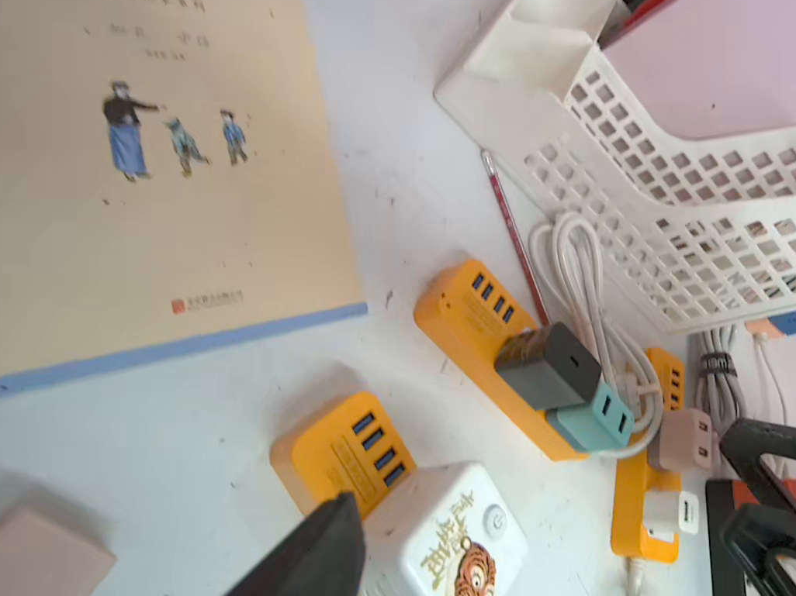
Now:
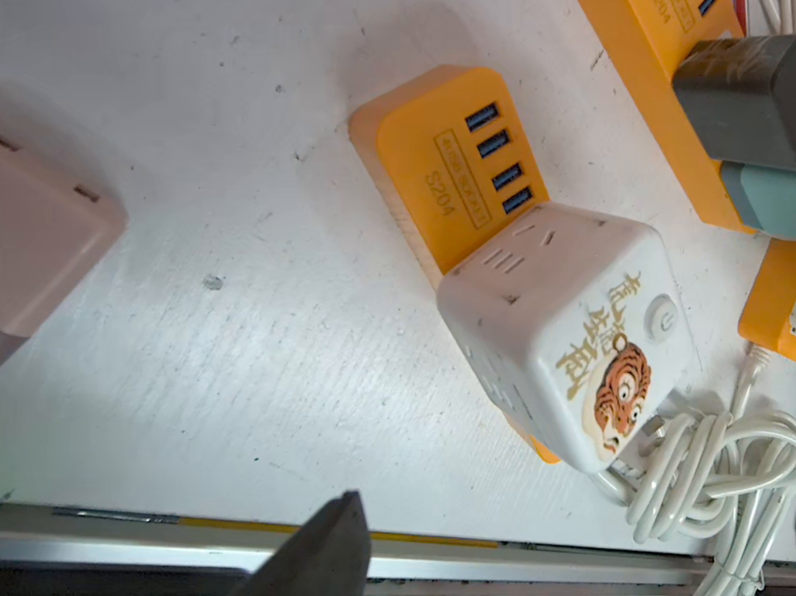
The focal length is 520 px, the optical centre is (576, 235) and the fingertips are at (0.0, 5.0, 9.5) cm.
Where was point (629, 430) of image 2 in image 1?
out of view
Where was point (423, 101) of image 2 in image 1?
[321, 423]
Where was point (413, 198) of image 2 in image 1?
[318, 490]
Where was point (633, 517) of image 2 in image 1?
out of view
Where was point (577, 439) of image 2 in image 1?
out of view
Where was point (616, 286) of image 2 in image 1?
[456, 503]
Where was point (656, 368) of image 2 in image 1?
[499, 560]
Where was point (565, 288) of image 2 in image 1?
[421, 513]
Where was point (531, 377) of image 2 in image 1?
[403, 579]
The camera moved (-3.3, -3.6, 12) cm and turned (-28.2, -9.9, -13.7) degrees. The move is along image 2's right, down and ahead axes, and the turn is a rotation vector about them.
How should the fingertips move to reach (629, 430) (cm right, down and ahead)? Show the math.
In image 1: out of view, so can't triangulate
Depth ≈ 16.2 cm
Right of the camera ≈ 1.7 cm
Down from the camera ≈ 5.7 cm
Offset = (right, down, depth) - fingertips = (1.7, 5.7, 16.2) - (0.0, 5.0, 9.5) = (1.7, 0.7, 6.7) cm
Between the fingers? no
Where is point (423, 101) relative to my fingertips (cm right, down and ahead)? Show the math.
In image 1: (321, 423)
Lens distortion: small
Corrected for the turn = (321, 423) rotated by (28.2, 9.9, 13.7) degrees = (426, 108)
Parallax in y = 108 - 101 = 7 px, too small to triangulate
Depth ≈ 16.5 cm
Right of the camera ≈ -4.8 cm
Down from the camera ≈ -4.0 cm
Offset = (right, down, depth) - fingertips = (-4.8, -4.0, 16.5) - (0.0, 5.0, 9.5) = (-4.8, -9.0, 7.0) cm
Between the fingers? no
